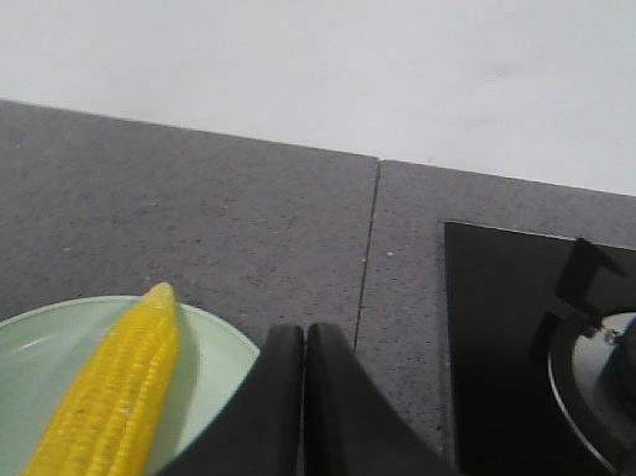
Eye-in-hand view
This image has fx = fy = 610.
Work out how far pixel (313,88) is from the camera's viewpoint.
56.8 centimetres

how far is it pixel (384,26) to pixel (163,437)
37.7 centimetres

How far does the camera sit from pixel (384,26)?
52.5 centimetres

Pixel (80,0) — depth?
55.3 centimetres

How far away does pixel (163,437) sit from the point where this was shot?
32.1 centimetres

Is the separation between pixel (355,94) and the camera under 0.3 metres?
Nope

